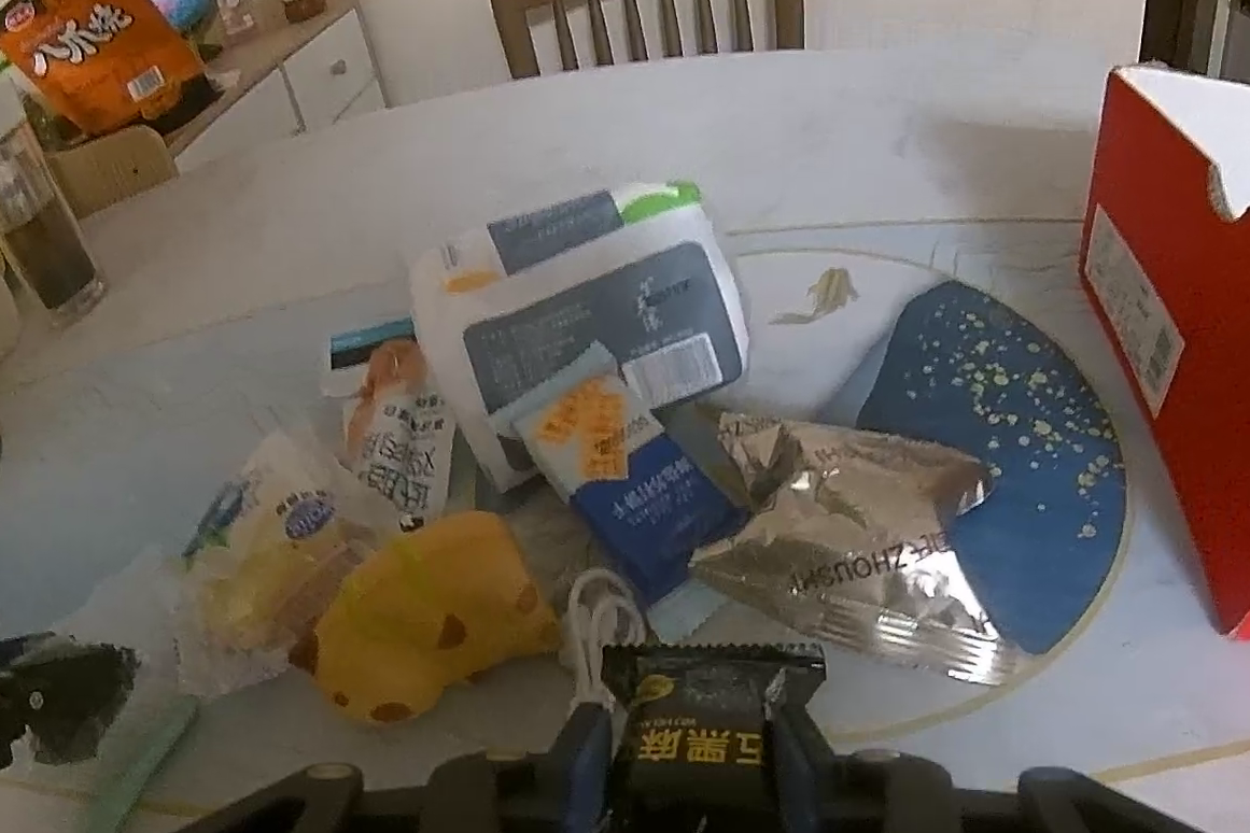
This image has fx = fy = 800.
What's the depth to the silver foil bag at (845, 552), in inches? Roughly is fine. The silver foil bag at (845, 552) sits about 8 inches away.
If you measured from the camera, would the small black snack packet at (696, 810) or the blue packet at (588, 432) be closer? The nearer one is the small black snack packet.
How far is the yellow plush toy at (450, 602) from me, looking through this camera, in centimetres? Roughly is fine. Roughly 21 centimetres from the viewpoint.
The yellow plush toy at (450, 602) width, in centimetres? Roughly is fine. That'd be about 4 centimetres.
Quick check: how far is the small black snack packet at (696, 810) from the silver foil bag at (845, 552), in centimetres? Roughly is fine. Roughly 10 centimetres.
